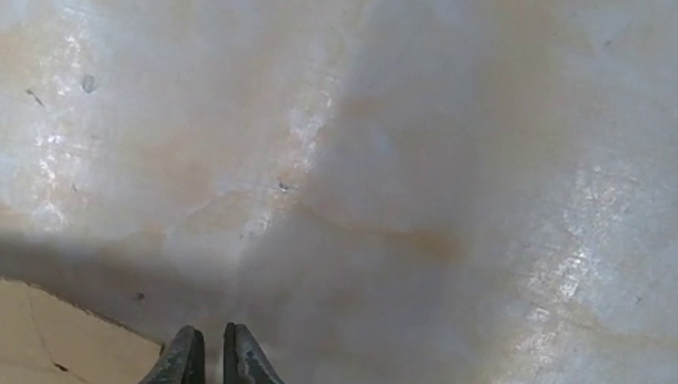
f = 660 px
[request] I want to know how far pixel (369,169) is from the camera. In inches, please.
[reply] 5.4 inches.
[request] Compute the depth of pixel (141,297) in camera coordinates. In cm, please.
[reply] Somewhere near 15.4 centimetres.
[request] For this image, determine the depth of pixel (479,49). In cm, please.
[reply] I'd estimate 12.9 centimetres.
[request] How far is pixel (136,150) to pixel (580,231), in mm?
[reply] About 93 millimetres, straight-line.
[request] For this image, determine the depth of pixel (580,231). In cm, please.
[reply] Looks like 13.5 centimetres.
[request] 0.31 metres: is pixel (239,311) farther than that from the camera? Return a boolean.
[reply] false
